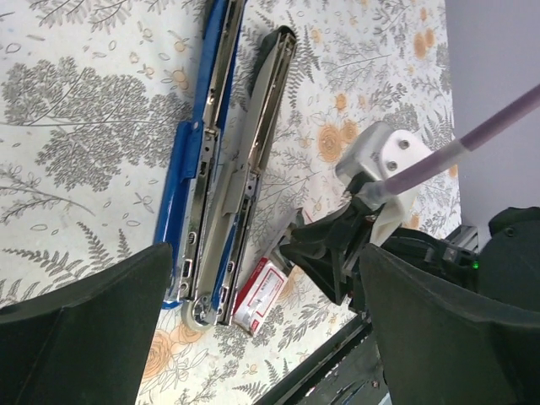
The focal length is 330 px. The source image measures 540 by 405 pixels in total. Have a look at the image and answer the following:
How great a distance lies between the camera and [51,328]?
0.07 meters

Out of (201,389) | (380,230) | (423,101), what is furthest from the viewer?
(423,101)

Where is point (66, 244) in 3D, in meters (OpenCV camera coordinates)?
(-0.141, 0.025, 0.222)

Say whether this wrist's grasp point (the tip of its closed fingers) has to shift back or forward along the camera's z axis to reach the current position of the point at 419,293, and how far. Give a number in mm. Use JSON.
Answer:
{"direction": "back", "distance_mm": 59}

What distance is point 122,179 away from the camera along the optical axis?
9.61 inches

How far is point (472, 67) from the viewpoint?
622 millimetres

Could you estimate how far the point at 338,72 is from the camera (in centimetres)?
39.9

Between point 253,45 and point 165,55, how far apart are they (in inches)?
3.68

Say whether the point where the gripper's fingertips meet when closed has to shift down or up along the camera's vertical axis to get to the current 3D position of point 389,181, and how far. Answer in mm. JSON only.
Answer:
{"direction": "up", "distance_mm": 32}

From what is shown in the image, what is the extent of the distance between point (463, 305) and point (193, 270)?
212 mm

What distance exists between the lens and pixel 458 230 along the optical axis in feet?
2.22

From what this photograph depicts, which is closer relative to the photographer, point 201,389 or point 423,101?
point 201,389

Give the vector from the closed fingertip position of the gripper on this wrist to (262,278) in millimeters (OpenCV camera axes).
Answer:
(-5, 50, 169)

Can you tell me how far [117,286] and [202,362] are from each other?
231 mm

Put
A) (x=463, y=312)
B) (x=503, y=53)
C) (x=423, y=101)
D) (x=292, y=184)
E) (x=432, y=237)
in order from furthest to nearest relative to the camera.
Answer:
(x=503, y=53), (x=423, y=101), (x=292, y=184), (x=432, y=237), (x=463, y=312)

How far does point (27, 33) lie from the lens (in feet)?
0.67

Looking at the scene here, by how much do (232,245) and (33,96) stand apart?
172mm

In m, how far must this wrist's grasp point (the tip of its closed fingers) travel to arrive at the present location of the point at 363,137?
0.10

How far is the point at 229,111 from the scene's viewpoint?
0.989 feet

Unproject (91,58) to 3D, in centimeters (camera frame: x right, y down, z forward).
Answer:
(-12.6, -10.4, 22.7)

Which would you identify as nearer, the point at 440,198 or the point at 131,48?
the point at 131,48

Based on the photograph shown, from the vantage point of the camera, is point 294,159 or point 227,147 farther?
point 294,159

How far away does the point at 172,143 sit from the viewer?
0.27 m

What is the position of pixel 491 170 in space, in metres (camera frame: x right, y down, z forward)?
(0.450, -0.074, 0.666)

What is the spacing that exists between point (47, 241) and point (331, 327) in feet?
1.07

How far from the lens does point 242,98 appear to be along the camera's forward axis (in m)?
0.31
